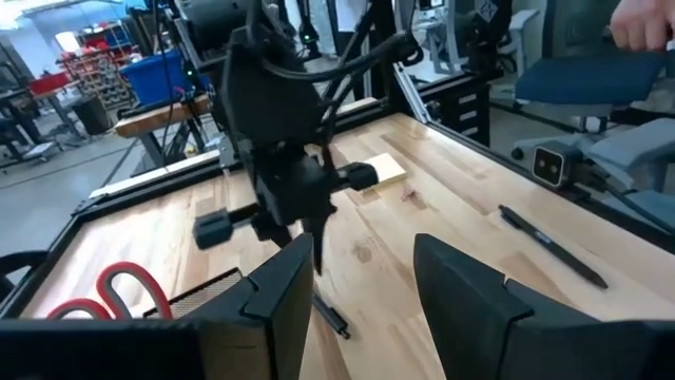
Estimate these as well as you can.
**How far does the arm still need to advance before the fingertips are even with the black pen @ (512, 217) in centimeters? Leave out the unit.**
27.3

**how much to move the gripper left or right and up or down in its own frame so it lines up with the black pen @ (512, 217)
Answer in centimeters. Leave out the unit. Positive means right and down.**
19.3, 11.0

